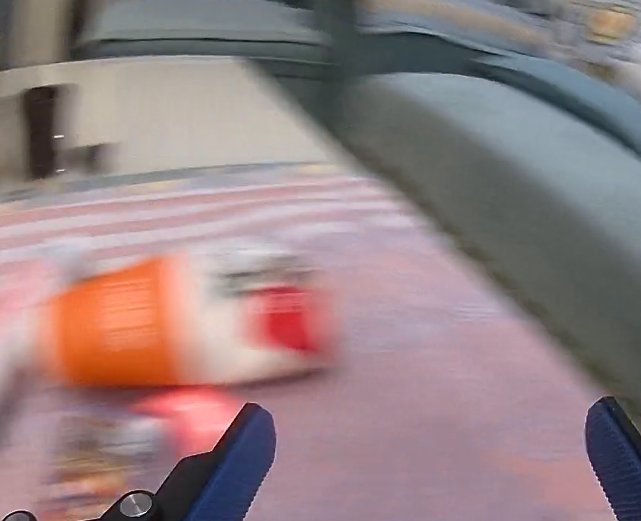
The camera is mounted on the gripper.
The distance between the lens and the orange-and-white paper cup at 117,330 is 24.5 cm.
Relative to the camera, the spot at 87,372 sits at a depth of 24.5 cm.
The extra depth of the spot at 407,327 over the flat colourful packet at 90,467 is 13.2 cm.
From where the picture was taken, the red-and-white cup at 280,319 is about 29.2 cm away.
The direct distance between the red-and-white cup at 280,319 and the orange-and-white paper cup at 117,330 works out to 10.3 cm.
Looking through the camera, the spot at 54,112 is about 46.5 cm away.
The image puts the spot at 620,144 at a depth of 86.5 cm.
